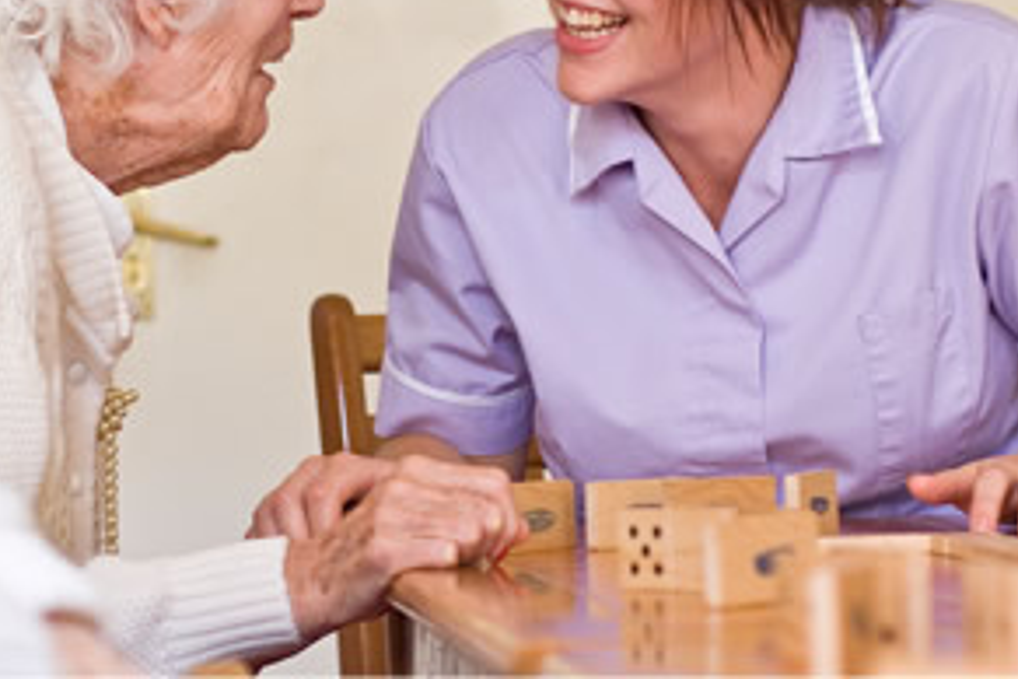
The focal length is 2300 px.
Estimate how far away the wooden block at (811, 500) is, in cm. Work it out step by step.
Endpoints: (821, 470), (821, 535)
Physical span ≈ 5.0 cm
Span in the image = 535 − 470 = 65 px
Distance from the camera = focal length × physical span ÷ span in the image = 2300 × 5.0 ÷ 65 = 176.9 cm
